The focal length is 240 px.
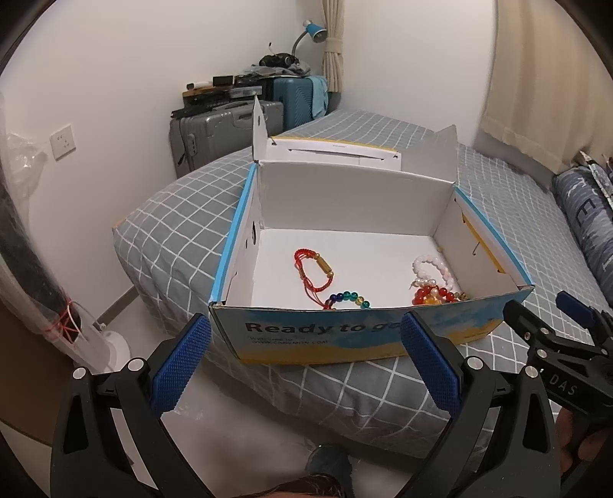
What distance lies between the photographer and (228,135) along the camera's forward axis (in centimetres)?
72.8

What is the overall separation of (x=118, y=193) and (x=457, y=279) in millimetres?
1031

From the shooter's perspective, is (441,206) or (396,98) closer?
(441,206)

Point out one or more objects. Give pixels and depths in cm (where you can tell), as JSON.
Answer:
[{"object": "open cardboard box", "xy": [345, 337], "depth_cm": 18.3}, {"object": "blue desk lamp", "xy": [314, 32]}]

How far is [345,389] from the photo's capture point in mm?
228

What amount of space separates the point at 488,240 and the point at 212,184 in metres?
0.53

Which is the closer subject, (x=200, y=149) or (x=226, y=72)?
(x=200, y=149)

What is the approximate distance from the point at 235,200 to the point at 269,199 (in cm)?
12.8

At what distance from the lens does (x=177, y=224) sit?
38.3cm

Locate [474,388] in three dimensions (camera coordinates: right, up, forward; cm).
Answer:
(5.4, -4.3, 5.1)

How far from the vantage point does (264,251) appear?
0.35m

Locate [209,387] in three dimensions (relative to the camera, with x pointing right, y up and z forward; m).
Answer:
(-0.332, -0.473, 0.675)

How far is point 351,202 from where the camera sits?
1.189 ft

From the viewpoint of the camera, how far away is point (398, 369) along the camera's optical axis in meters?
0.23

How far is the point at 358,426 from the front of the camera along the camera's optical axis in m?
0.23

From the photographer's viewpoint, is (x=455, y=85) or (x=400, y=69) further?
(x=400, y=69)

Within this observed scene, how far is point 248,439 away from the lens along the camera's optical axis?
553 mm

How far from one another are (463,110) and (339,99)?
0.75 m
